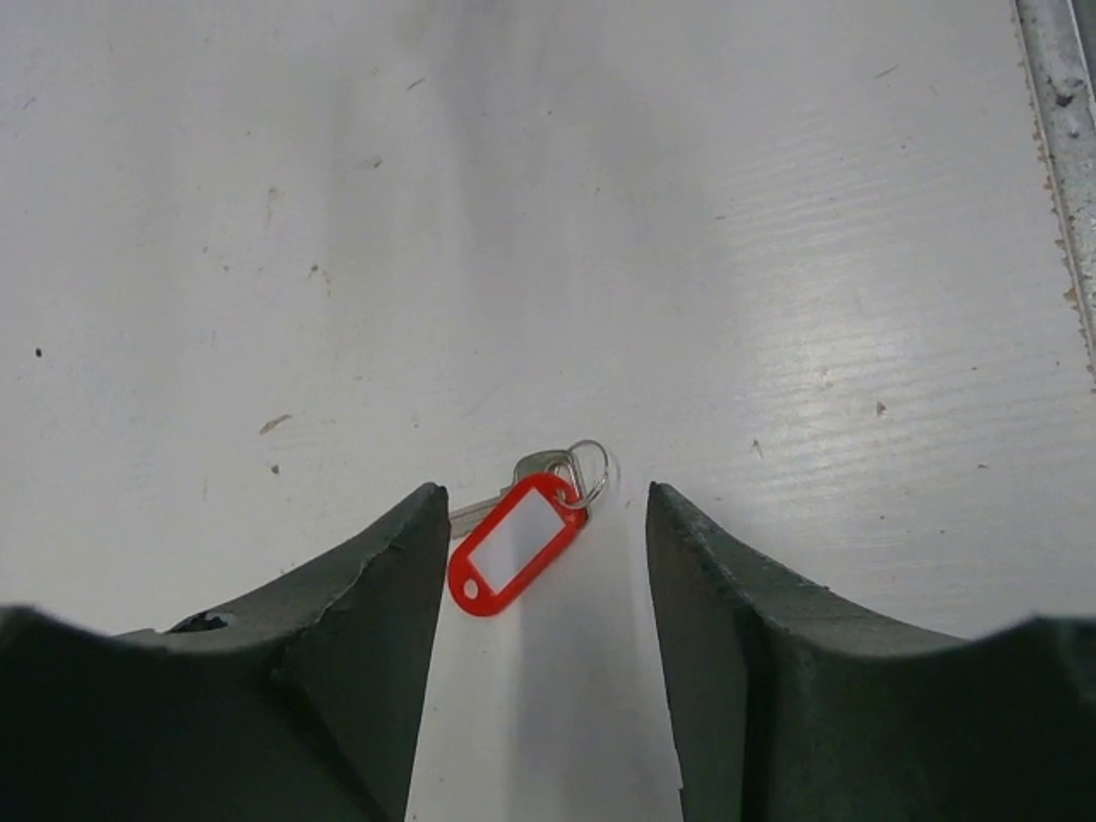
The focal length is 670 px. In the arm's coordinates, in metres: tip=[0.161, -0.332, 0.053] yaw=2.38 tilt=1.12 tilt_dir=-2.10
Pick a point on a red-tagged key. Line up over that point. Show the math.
Red-tagged key: pixel (531, 526)
Going straight down, the gripper lands at: (606, 507)
Error right in the image ≈ -0.022 m
Error up in the image ≈ -0.006 m
Image right, in the arm's axes = (cos(yaw), sin(yaw)) = (cos(2.38), sin(2.38)) = (-0.724, 0.690)
Image up, in the arm's axes = (-sin(yaw), cos(yaw)) = (-0.690, -0.724)
Move = error right × image right + error up × image up = -0.022 × (-0.724, 0.690) + (-0.006) × (-0.690, -0.724) = (0.020, -0.011) m
Goal = tip + move = (0.161, -0.332) + (0.020, -0.011) = (0.181, -0.343) m
Length of the move = √(0.020² + (-0.011)²) = 0.023 m
Already lined up (within 0.02 m)? 0.023 ≥ 0.02, so no
